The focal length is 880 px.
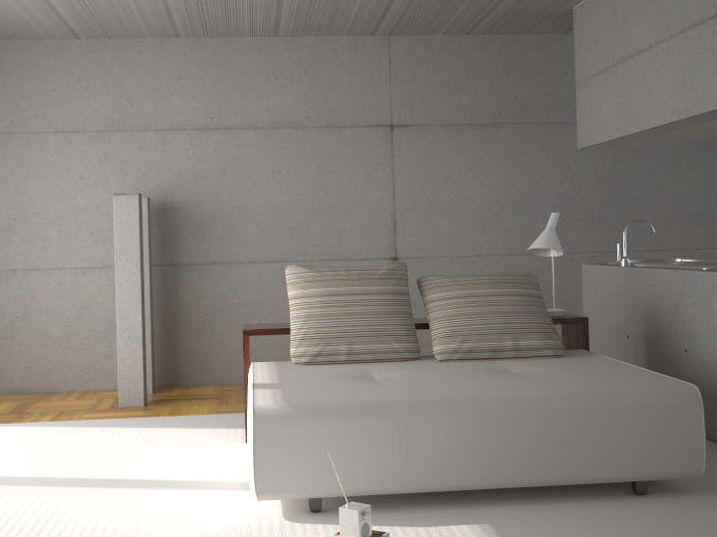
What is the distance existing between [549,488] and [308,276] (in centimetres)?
196

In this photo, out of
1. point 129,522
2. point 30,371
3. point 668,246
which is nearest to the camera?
point 129,522

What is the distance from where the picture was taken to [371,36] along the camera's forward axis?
26.3 feet

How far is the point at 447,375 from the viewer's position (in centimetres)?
478

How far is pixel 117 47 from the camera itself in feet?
25.4

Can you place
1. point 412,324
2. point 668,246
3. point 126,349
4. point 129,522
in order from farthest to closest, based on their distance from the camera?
point 668,246
point 126,349
point 412,324
point 129,522

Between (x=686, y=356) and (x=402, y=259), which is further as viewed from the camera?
(x=402, y=259)

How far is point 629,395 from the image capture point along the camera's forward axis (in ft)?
13.9

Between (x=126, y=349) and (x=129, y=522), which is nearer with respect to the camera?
(x=129, y=522)

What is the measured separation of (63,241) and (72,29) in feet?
6.07

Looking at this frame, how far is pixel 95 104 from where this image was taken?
7.73 m

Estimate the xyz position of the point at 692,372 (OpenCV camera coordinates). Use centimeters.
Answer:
(208, 65, 562)

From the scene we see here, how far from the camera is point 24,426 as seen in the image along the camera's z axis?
247 inches

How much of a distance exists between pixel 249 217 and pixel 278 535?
4455 millimetres

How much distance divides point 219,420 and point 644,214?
4.50 metres

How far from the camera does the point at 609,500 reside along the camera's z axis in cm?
424

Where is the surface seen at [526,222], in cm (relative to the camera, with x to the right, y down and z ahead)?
(155, -43, 823)

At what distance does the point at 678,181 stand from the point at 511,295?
12.0 feet

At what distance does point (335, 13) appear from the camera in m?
7.17

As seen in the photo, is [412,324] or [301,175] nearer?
[412,324]

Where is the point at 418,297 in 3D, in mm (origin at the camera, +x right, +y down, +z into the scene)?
(550, 267, 8133)

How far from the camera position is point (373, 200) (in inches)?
317

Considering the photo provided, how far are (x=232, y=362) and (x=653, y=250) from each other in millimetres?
4061
